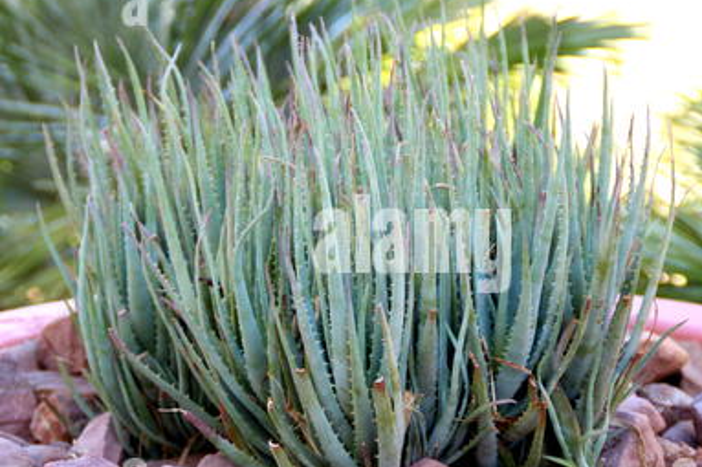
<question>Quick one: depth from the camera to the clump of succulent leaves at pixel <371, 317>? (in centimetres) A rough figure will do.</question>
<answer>I'd estimate 117 cm.</answer>
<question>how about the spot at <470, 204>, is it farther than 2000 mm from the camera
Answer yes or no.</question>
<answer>no</answer>
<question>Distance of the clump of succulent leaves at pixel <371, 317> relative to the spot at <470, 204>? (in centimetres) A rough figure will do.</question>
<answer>It's about 11 cm.</answer>
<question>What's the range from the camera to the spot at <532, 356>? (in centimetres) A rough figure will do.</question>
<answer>Around 123 cm.</answer>
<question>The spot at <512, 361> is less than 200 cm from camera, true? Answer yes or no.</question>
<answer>yes</answer>
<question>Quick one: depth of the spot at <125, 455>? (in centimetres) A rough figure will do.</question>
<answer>Approximately 136 cm.</answer>
